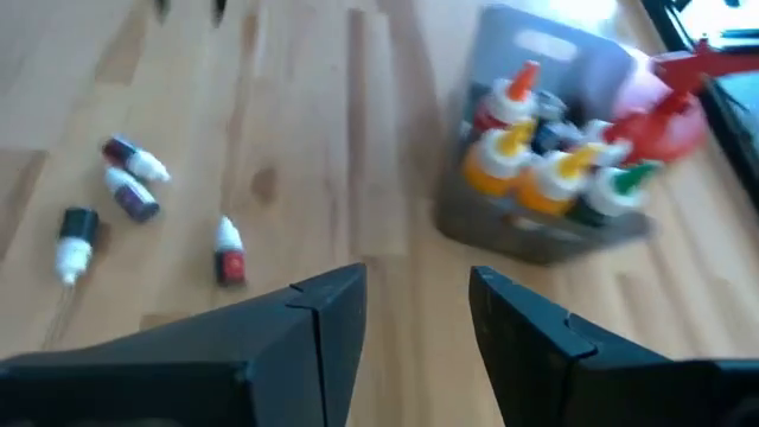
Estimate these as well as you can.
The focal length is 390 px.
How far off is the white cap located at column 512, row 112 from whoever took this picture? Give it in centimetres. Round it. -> 25 centimetres
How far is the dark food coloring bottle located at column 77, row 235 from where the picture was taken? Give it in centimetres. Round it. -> 24 centimetres
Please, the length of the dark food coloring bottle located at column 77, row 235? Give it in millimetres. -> 49 millimetres
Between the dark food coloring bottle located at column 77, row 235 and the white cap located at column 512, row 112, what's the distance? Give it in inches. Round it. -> 11 inches
